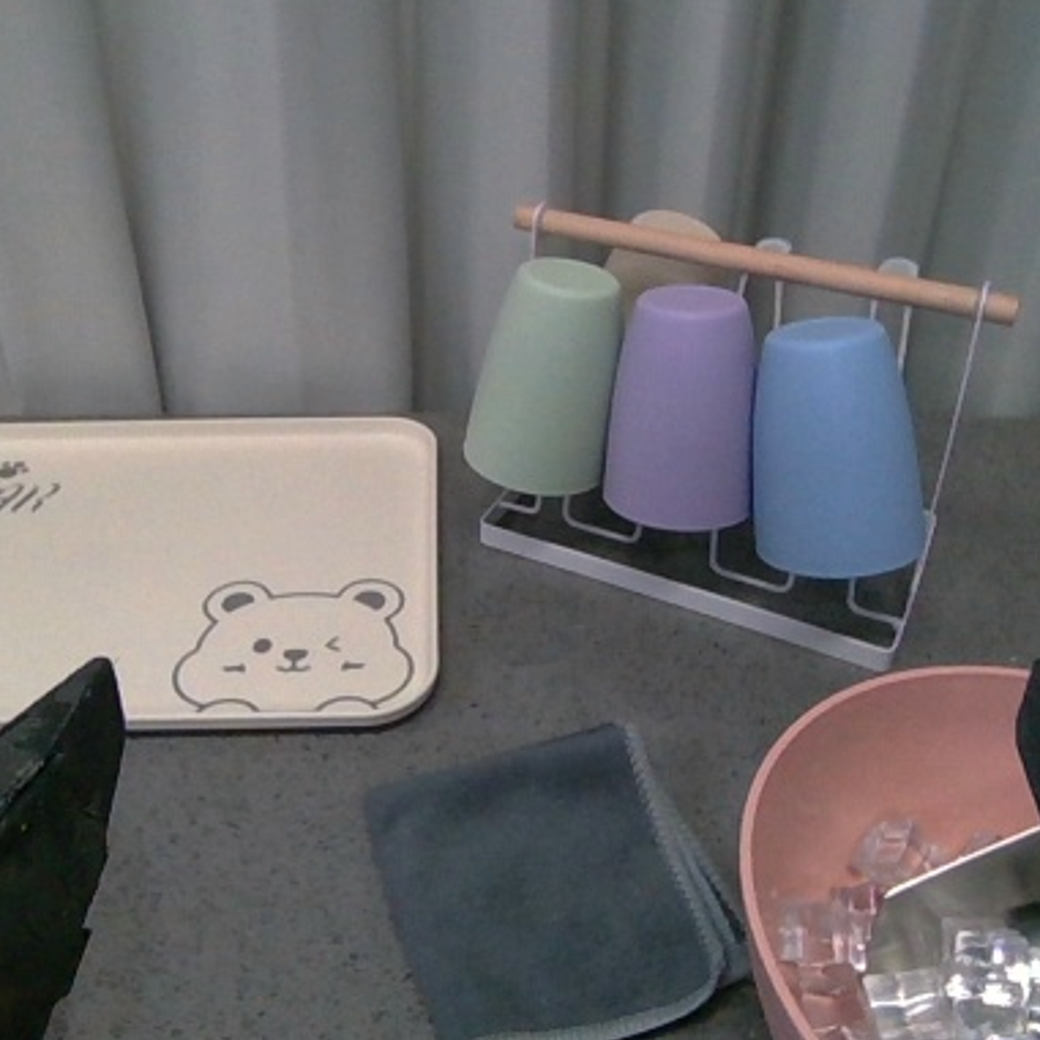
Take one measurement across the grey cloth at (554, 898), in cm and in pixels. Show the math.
True size ~ 12.1 cm
Edge pixels: (400, 940), (703, 858)
Size in the image = sqrt((703 - 400)**2 + (940 - 858)**2) = 314 px
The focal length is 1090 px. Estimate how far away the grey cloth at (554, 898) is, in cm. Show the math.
Depth = focal length * true size / size in the image = 1090 * 12.1 / 314 = 42.0 cm
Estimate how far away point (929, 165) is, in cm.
71.0
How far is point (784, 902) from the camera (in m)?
0.367
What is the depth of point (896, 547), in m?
0.507
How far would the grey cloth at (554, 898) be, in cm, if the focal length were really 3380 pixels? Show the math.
Depth = focal length * true size / size in the image = 3380 * 12.1 / 314 = 130.2 cm
